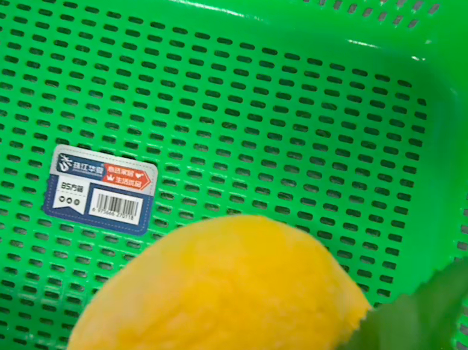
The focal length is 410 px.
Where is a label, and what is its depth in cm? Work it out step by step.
Pixel: (100, 191)
Endpoints: (49, 178), (152, 202)
Size in pixels = sqrt((152 - 49)**2 + (202 - 178)**2) = 106 px
Real size ~ 5.6 cm
Depth = focal length * real size / size in pixels = 410 * 5.6 / 106 = 21.7 cm
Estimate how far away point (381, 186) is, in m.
0.21
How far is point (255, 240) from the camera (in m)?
0.08
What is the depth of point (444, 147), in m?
0.20
